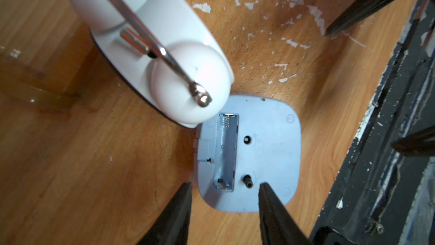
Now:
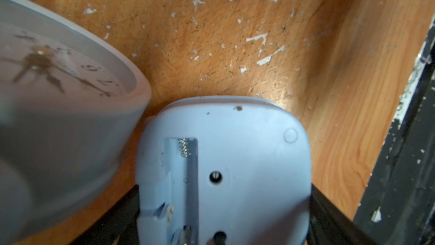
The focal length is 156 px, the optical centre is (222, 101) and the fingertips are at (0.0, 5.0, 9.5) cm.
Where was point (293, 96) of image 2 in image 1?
[297, 106]
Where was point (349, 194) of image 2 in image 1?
[324, 182]
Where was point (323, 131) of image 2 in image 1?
[312, 134]
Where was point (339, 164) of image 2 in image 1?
[320, 159]
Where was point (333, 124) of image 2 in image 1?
[319, 130]
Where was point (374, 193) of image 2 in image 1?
[339, 186]
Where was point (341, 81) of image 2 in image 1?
[326, 104]
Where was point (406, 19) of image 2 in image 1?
[365, 77]
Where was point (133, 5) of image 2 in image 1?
[212, 26]
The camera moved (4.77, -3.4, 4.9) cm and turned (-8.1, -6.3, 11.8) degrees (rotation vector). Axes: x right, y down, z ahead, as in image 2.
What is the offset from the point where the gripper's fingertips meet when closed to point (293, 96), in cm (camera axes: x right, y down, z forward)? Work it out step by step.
Match in image 1: (297, 106)
Lens distortion: small
Without the rotation = (297, 106) rotated by (8.1, 6.3, -11.8) degrees = (317, 65)
Shift in y = 65 − 96 = -31 px
Pixels from centre = 65 − 101 = -36 px
Depth = (focal length × move down − pixels from centre × move ahead) ÷ shift = (156 × (-3.4) − (-36) × 4.9) ÷ (-31) = (-530.4 − (-176.4)) ÷ (-31) = -354 ÷ (-31) = 11.4 cm
Right of the camera = (x − centre x) × depth ÷ focal length = (293 − 222) × 11.4 ÷ 156 = 5.2 cm
Down from the camera = (y − centre y) × depth ÷ focal length = (96 − 101) × 11.4 ÷ 156 = -0.4 cm
Offset = (right, down, depth) − fingertips = (5.2, -0.4, 11.4) − (0.0, 5.0, 9.5) = (5.2, -5.4, 1.9) cm
Between the fingers? no
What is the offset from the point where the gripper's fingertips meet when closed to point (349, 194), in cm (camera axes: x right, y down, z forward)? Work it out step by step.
Match in image 1: (324, 182)
Lens distortion: small
Without the rotation = (324, 182) rotated by (8.1, 6.3, -11.8) degrees = (357, 137)
Shift in y = 137 − 194 = -57 px
Pixels from centre = 137 − 101 = 36 px
Depth = (focal length × move down − pixels from centre × move ahead) ÷ shift = (156 × (-3.4) − 36 × 4.9) ÷ (-57) = (-530.4 − 176.4) ÷ (-57) = -706.8 ÷ (-57) = 12.4 cm
Right of the camera ≈ 10.0 cm
Down from the camera ≈ 7.0 cm
Offset = (right, down, depth) − fingertips = (10.0, 7.0, 12.4) − (0.0, 5.0, 9.5) = (10.0, 2.0, 2.9) cm
Between the fingers? no
